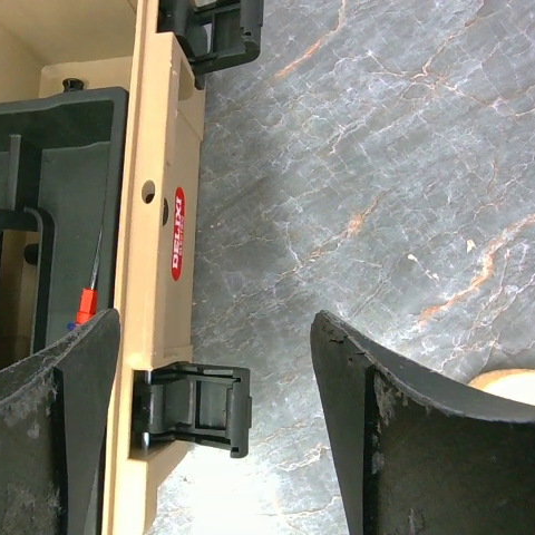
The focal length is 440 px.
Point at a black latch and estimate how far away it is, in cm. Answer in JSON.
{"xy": [197, 404], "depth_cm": 28.4}
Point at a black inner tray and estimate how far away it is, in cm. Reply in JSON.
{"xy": [47, 155], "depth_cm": 33.6}
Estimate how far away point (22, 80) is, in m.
0.46
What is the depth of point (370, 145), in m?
0.40
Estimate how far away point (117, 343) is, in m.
0.15
